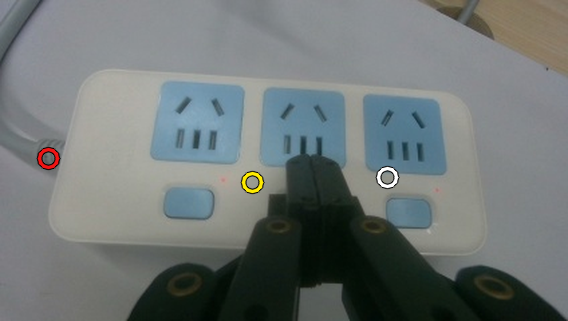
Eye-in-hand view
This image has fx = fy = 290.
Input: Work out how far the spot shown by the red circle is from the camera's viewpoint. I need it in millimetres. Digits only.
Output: 118
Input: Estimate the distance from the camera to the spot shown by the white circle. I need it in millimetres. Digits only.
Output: 115
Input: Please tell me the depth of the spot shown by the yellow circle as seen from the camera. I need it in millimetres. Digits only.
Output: 111
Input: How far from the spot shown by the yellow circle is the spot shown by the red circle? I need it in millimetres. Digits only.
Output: 85
